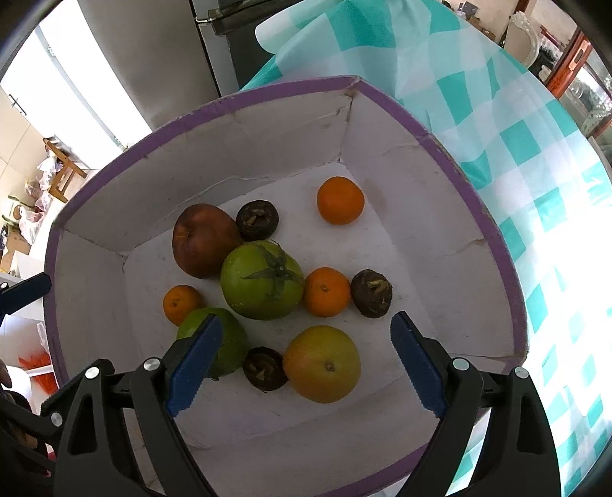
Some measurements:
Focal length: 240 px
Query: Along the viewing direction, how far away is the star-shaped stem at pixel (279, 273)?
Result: around 162 mm
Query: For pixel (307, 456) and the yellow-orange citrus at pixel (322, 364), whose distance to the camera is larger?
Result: pixel (307, 456)
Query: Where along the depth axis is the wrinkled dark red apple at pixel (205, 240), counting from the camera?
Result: around 171 mm
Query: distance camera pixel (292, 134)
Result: around 193 mm
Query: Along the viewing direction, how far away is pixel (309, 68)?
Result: around 154 mm
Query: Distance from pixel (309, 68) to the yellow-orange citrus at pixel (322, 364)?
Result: around 231 mm
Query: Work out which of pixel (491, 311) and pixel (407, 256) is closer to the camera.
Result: pixel (491, 311)
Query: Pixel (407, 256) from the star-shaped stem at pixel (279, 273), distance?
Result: around 128 mm
